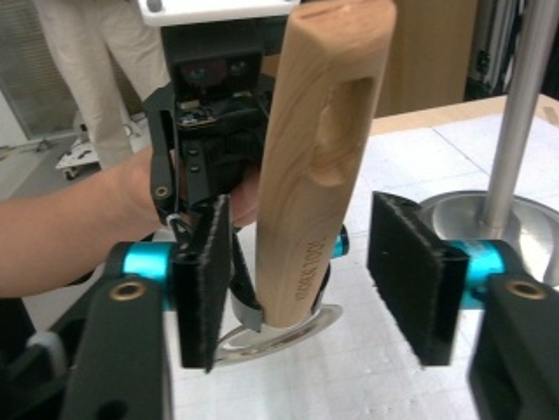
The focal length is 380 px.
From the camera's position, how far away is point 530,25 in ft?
0.795

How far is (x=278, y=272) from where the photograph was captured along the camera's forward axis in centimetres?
12.2

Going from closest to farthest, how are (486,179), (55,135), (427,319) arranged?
(427,319), (486,179), (55,135)

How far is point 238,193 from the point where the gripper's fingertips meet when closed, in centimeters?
11.9

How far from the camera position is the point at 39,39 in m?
2.143

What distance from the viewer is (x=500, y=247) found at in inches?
3.43

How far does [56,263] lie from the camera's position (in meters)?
0.317

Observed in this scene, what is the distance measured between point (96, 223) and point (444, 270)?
0.278m

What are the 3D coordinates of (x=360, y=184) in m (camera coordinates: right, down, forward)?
(0.092, -0.029, 0.440)

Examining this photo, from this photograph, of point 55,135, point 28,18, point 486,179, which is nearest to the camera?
point 486,179

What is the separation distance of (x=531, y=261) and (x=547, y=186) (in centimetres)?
12.9

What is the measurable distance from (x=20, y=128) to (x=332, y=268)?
276.2 centimetres

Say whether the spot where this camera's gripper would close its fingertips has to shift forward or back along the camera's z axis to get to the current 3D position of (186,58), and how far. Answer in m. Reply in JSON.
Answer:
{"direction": "forward", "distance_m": 0.057}

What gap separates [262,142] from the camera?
0.634ft

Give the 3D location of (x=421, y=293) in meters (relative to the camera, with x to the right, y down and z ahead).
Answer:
(0.031, 0.018, 0.084)

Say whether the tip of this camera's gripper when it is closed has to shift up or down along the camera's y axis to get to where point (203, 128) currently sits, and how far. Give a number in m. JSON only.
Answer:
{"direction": "up", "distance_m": 0.047}

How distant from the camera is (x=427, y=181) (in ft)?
1.409

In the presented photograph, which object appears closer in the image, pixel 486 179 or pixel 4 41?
pixel 486 179

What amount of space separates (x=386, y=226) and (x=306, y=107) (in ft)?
0.126

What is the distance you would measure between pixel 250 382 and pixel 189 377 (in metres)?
0.045

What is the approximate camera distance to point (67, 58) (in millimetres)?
1156

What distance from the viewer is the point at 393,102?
186.2 centimetres

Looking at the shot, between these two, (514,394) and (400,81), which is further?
(400,81)

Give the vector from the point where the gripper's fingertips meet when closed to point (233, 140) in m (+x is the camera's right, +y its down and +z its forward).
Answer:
(-0.028, -0.042, 0.084)

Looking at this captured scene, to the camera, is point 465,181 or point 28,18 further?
point 28,18

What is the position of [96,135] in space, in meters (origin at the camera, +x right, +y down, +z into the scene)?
(-0.653, -0.266, 1.324)

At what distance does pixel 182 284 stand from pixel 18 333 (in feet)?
1.685
